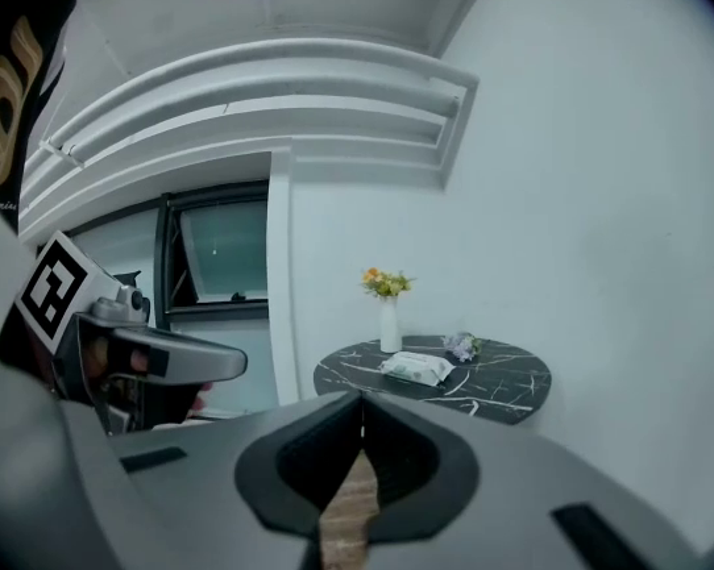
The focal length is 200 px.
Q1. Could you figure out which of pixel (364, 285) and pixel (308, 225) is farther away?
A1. Pixel (308, 225), I'd say.

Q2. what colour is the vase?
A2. White

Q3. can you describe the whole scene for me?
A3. It's a fisheye view from a gripper in a pale room with white walls and pipes running up near the ceiling. A dark marble-patterned table stands by the wall, holding a vase of flowers, a soft pack and a small bunch of purplish flowers. On the left there's a window and another gripper-like device with a black and white square marker on it.

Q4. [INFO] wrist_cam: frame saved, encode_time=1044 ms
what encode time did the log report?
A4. The log reported an encode time of 1044 ms.

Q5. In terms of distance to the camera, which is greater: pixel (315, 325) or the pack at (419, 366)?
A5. That's pixel (315, 325).

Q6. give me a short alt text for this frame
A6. Wide-angle gripper view of a small table against a white wall, with flowers in a vase and a soft pack on top.

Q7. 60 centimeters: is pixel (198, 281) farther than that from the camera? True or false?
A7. True

